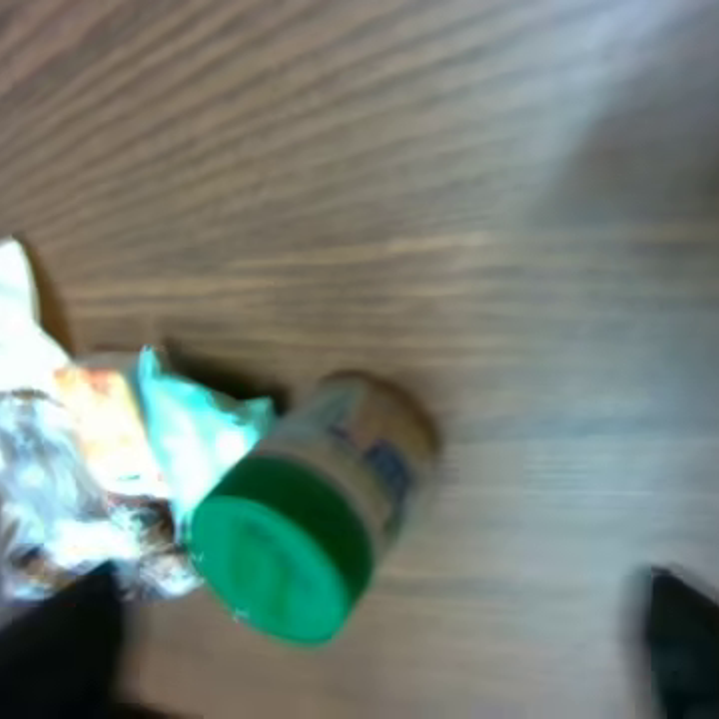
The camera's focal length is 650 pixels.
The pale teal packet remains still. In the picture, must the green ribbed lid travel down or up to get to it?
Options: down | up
up
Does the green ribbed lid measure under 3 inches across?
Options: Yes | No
Yes
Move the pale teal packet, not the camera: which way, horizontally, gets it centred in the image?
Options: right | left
right
